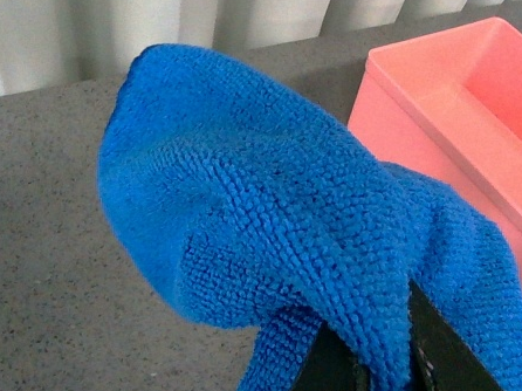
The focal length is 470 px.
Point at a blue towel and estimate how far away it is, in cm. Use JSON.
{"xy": [248, 206], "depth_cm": 8.7}
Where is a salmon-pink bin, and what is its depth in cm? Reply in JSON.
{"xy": [468, 107], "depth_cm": 64.7}
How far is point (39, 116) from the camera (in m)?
0.423
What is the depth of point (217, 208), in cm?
9.7
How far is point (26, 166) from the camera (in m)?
0.386
